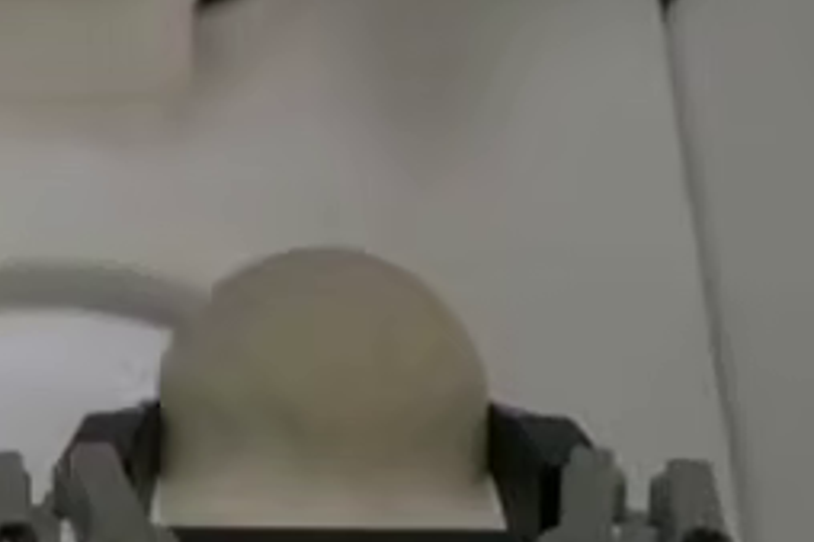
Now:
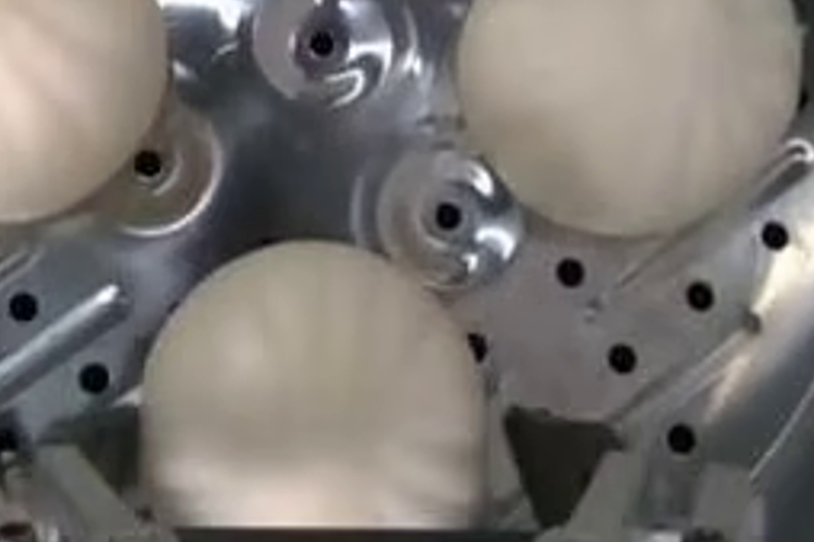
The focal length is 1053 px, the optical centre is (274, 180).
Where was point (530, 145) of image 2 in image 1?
out of view
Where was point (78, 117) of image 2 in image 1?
out of view
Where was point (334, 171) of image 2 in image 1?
out of view
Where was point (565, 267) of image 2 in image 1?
out of view
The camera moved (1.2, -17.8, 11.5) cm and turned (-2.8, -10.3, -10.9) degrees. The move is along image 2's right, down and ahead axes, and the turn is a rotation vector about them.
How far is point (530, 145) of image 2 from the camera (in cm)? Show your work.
Match in image 1: out of view, so can't triangulate
Depth by eye: about 22.9 cm
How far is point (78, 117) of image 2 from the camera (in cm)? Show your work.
Match in image 1: out of view, so can't triangulate
Depth by eye: about 21.4 cm
